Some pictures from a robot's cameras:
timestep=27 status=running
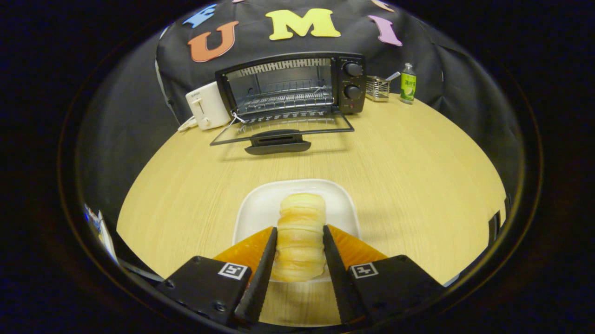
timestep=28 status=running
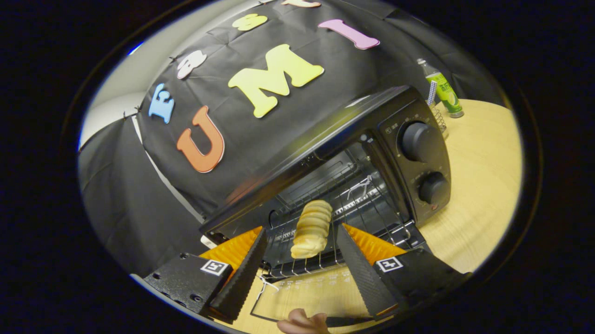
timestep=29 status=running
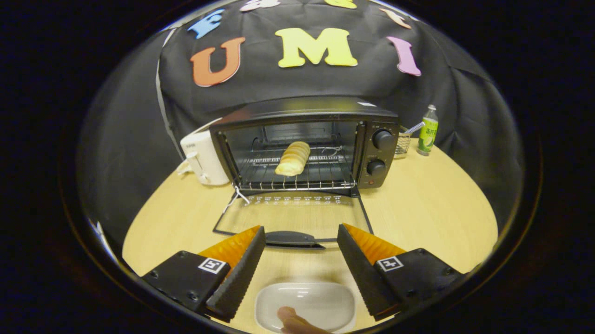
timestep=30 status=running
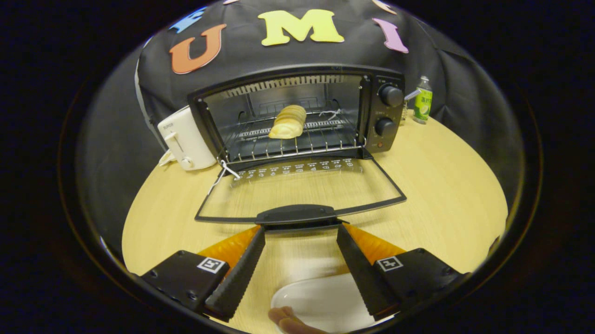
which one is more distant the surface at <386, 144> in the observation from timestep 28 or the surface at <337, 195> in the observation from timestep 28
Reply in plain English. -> Of the two, the surface at <386, 144> in the observation from timestep 28 and the surface at <337, 195> in the observation from timestep 28, the farther is the surface at <337, 195> in the observation from timestep 28.
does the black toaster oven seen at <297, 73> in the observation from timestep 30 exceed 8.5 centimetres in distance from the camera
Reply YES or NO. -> YES.
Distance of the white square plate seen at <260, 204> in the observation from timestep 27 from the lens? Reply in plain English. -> The camera sees the white square plate seen at <260, 204> in the observation from timestep 27 at a depth of 18.7 centimetres.
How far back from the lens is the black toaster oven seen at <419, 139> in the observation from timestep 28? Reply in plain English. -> The distance between the lens and the black toaster oven seen at <419, 139> in the observation from timestep 28 is 7.8 centimetres.
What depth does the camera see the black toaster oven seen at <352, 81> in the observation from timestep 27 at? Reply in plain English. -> Judging by eye, the black toaster oven seen at <352, 81> in the observation from timestep 27 is 24.8 centimetres from the camera.
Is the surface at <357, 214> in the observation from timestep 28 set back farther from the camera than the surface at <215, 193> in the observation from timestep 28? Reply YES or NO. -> NO.
